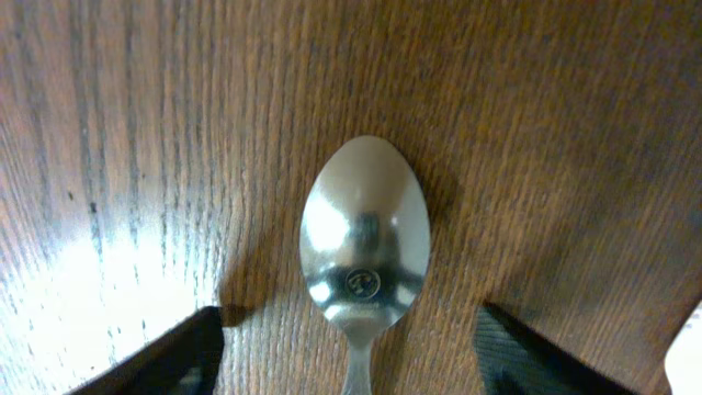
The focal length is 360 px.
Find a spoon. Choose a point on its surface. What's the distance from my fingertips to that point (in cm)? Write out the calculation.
Where the fingertips would meet: pixel (348, 323), depth ≈ 9.5 cm
Spoon: pixel (364, 229), depth ≈ 7.4 cm
Forward = object depth − fingertip depth = 7.4 − 9.5 = -2.1 cm
Right of the fingertips ≈ 0.4 cm
Down from the fingertips ≈ -2.7 cm
Distance = √(forward² + right² + down²) = √((-2.1)² + 0.4² + (-2.7)²) = 3.4 cm
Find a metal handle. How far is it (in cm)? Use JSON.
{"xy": [362, 362], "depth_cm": 8.4}
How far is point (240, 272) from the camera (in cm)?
9.4
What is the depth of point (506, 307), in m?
0.095
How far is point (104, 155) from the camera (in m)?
0.082
